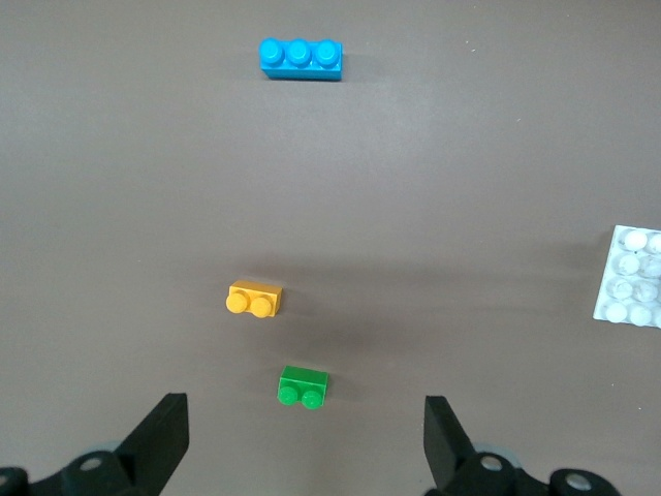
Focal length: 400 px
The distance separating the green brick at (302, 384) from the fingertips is 0.385 m.
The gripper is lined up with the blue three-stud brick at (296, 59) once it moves 0.032 m left and 0.255 m up.
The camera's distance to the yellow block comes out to 0.502 m.
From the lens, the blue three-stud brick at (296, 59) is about 0.451 m away.
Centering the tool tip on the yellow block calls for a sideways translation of 0.084 m left.
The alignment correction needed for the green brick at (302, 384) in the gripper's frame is 0.032 m left and 0.145 m down.
